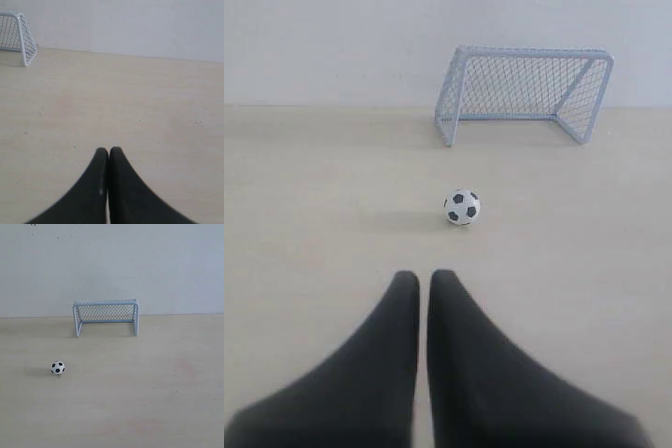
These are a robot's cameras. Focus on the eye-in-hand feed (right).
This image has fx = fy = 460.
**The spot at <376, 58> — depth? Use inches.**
24.5

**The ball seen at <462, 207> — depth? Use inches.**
17.0

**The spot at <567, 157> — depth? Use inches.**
24.0

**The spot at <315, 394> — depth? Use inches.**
2.4

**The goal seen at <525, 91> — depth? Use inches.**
26.8

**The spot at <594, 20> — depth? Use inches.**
26.0

